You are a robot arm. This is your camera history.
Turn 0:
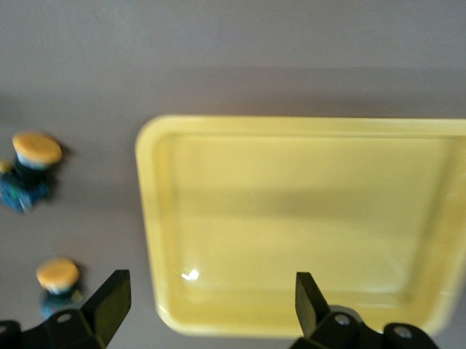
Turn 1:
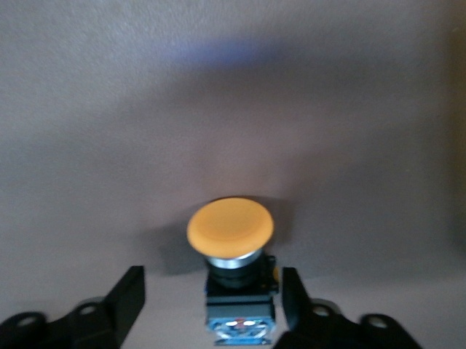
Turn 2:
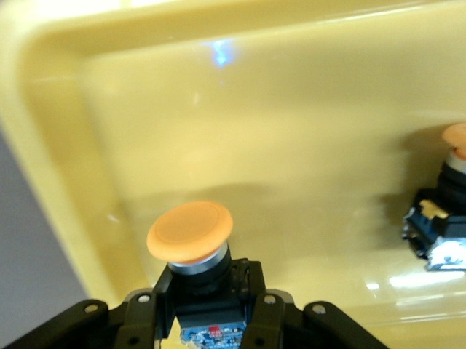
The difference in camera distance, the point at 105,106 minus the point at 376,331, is -7.5cm.
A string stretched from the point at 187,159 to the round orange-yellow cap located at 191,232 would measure 4.9cm.
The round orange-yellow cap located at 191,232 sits 12.4cm from the camera.
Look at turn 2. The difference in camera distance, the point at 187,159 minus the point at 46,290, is -4.2cm.
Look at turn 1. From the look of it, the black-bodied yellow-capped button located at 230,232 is 12.8cm from the camera.
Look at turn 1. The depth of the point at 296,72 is 11.9cm.
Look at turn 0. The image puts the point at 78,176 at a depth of 30.1cm.
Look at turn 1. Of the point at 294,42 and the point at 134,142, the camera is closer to the point at 294,42.
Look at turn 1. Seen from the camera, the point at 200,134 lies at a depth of 13.2cm.
